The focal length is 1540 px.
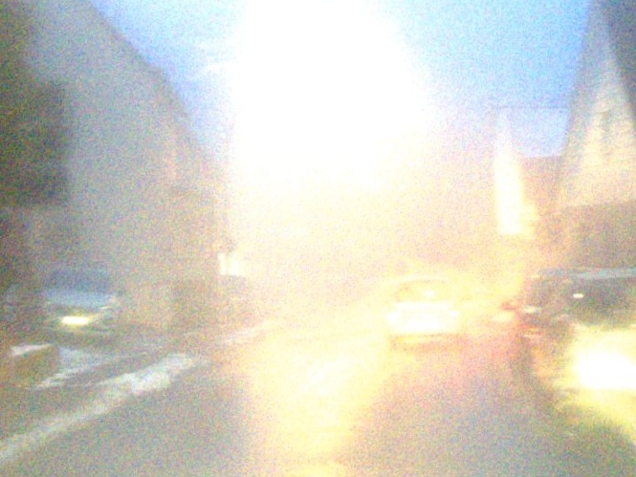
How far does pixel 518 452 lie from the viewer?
13.4m

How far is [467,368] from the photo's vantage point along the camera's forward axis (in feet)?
102

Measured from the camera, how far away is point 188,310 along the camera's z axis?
160 ft

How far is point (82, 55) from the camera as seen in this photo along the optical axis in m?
42.2

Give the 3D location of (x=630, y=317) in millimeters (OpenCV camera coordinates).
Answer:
(3206, 773, 15656)

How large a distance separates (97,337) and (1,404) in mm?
14675

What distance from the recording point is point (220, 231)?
4561 cm

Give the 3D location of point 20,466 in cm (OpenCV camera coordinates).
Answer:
(-266, 195, 1409)

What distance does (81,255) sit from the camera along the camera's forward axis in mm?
42269

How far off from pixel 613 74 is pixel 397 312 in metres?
6.83

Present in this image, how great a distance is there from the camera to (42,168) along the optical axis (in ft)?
71.6

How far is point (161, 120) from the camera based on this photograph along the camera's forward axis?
139 feet

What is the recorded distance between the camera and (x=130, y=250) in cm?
4219

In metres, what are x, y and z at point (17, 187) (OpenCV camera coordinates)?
(-3.85, -0.61, 20.35)
